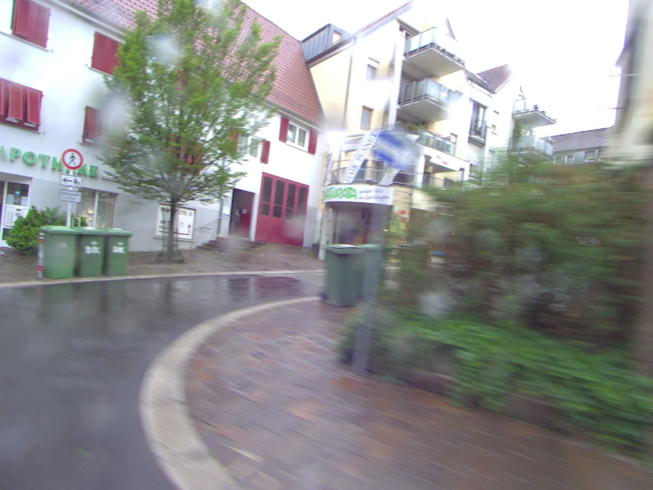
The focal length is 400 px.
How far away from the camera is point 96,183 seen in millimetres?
14665

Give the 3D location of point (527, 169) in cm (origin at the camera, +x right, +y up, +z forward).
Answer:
(238, 85, 479)

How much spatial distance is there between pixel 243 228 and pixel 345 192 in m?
6.33

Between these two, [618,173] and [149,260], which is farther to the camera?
[149,260]

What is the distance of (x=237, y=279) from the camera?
10388 millimetres

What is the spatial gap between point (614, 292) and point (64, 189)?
1565 centimetres

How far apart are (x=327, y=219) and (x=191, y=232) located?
20.5 feet

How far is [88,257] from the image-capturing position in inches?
348

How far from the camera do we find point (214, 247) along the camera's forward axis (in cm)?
1798

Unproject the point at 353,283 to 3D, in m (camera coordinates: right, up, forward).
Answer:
(0.48, -0.67, 7.23)

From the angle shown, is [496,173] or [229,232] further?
[229,232]

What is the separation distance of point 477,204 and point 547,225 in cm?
70

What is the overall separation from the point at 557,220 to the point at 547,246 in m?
0.26

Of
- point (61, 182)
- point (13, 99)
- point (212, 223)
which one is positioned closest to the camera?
point (61, 182)

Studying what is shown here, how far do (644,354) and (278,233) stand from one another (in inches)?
757

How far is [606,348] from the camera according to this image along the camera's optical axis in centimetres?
386

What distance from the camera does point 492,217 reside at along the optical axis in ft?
13.4

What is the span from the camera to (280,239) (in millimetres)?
22037

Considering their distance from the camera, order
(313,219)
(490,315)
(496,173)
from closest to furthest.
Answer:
(490,315) < (496,173) < (313,219)

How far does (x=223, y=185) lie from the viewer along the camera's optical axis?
552 inches

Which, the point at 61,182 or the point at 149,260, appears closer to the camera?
the point at 61,182

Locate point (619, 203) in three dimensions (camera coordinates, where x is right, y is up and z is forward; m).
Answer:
(2.80, 0.38, 3.86)

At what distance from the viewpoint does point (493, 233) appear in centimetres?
395
